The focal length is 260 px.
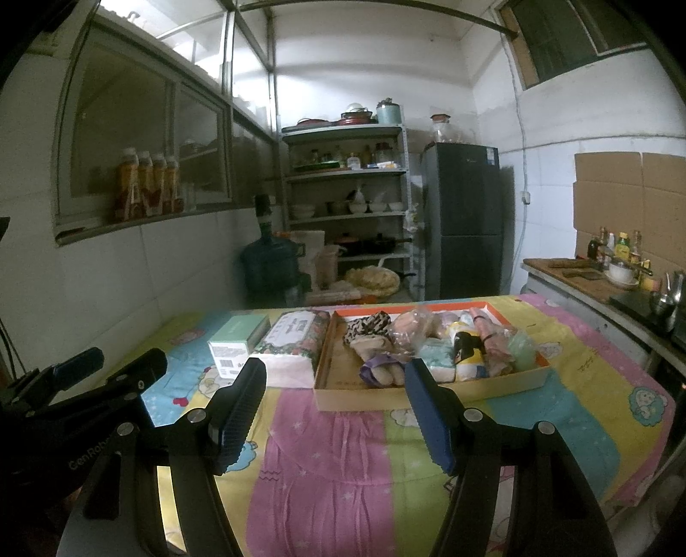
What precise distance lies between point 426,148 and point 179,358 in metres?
2.208

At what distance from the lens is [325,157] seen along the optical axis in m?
2.144

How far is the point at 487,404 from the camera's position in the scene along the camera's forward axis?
0.254 m

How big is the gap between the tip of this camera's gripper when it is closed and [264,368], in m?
0.037

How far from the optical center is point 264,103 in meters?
1.898

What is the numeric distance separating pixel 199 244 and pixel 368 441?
0.807 meters

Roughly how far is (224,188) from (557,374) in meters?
1.448

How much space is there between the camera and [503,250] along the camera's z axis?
2037 mm

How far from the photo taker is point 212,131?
3.280 feet

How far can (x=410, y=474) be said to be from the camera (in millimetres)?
191

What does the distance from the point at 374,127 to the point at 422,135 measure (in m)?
0.615

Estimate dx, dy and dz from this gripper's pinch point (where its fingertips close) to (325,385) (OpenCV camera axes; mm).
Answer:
(-16, 82, 197)

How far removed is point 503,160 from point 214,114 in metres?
2.221

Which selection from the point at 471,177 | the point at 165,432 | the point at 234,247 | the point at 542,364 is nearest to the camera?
the point at 165,432

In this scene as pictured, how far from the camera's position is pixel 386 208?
2.004 meters

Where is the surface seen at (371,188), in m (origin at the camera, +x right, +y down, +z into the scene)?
(0.299, -0.912, 2.163)

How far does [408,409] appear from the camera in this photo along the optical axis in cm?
27.4

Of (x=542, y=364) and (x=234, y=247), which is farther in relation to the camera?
(x=234, y=247)

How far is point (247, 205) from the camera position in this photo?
134.8 centimetres

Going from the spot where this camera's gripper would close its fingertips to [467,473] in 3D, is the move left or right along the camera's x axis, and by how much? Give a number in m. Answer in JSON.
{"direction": "right", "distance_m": 0.034}

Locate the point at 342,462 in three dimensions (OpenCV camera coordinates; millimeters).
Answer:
(5, 161, 215)

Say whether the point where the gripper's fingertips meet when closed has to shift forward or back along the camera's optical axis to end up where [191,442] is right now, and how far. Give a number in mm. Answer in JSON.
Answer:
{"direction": "back", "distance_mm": 67}

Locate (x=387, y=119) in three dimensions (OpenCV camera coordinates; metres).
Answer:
(0.399, -1.378, 1.749)

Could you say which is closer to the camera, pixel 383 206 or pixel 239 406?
pixel 239 406

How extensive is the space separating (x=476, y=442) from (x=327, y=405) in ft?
0.770

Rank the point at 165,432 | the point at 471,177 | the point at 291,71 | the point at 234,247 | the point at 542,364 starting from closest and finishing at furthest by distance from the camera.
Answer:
the point at 165,432, the point at 542,364, the point at 234,247, the point at 471,177, the point at 291,71

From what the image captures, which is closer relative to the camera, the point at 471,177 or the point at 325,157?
the point at 471,177
